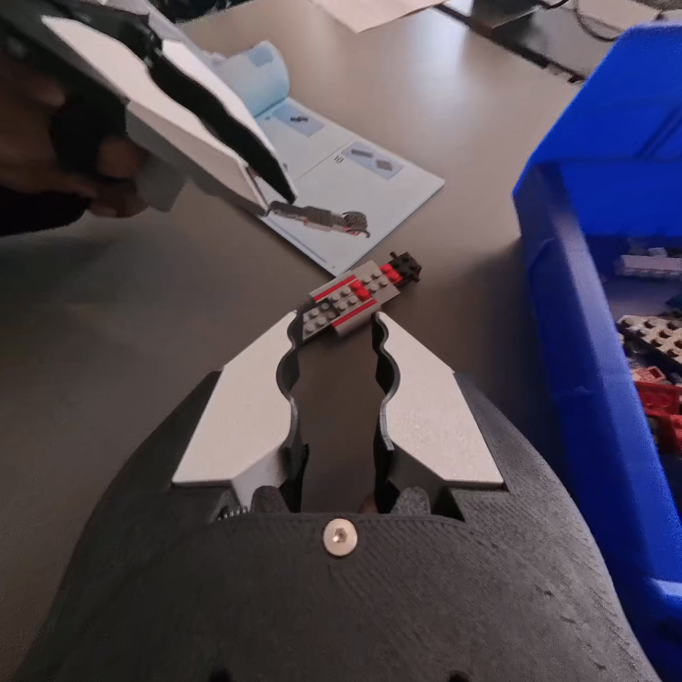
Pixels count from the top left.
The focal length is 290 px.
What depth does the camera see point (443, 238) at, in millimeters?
approx. 209 mm
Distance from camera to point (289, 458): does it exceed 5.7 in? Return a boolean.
false
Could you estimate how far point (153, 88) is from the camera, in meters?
approx. 0.126 m
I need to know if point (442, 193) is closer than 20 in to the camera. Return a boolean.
true
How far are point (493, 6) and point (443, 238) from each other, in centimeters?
approx. 37.7 cm
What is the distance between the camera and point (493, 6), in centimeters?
approx. 34.8 cm
